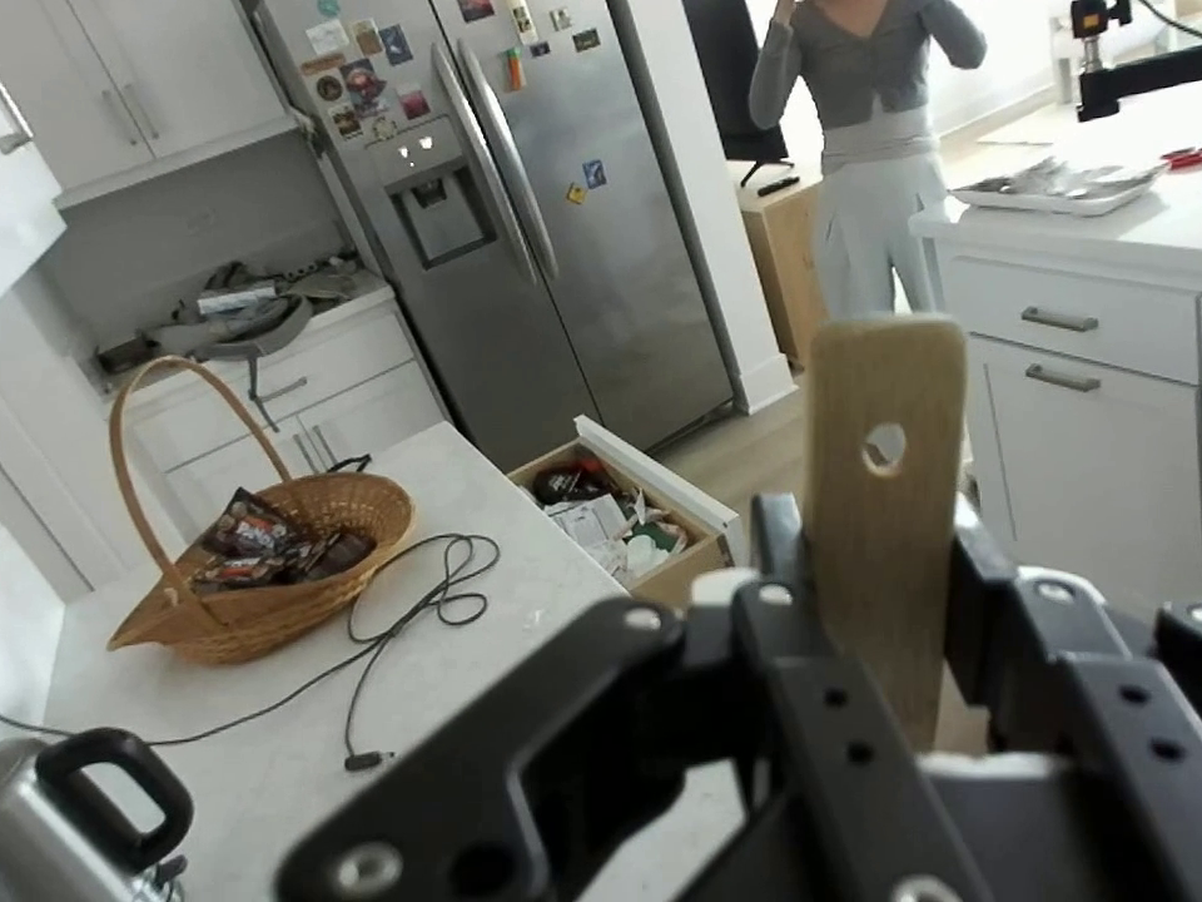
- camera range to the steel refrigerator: 252.7 centimeters
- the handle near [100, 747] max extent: 12.3 centimeters
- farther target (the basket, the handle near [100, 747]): the basket
